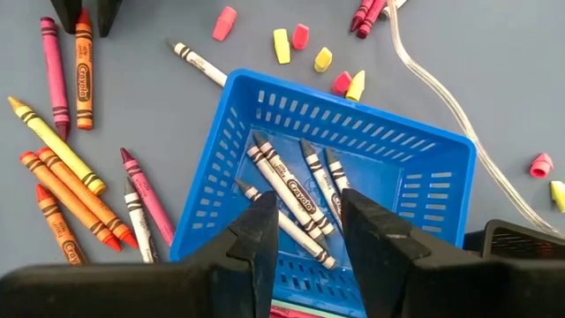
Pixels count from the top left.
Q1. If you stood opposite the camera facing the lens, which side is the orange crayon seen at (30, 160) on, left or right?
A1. right

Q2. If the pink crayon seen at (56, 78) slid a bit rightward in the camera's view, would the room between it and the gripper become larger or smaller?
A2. smaller

